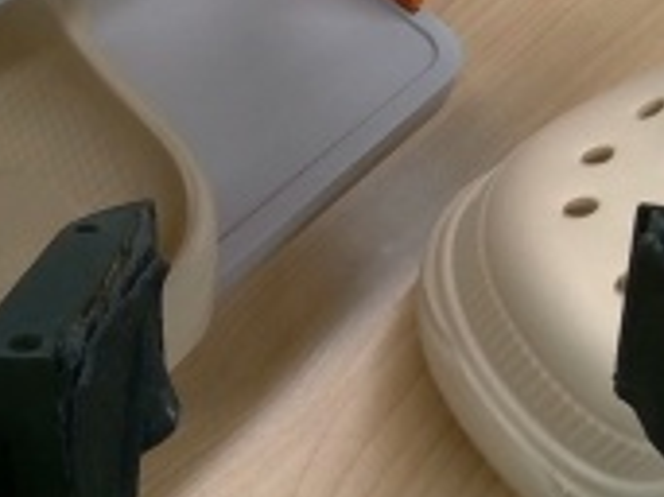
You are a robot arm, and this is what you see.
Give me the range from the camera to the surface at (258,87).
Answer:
301 millimetres.
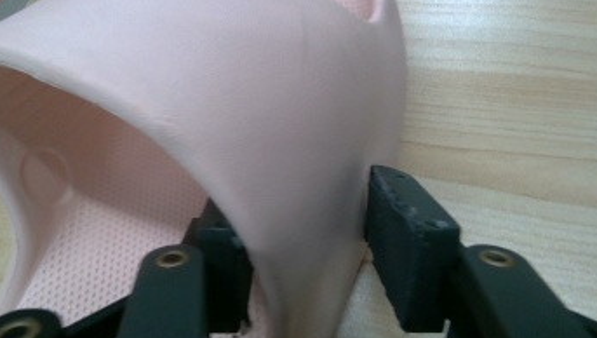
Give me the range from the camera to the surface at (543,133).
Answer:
133 millimetres.
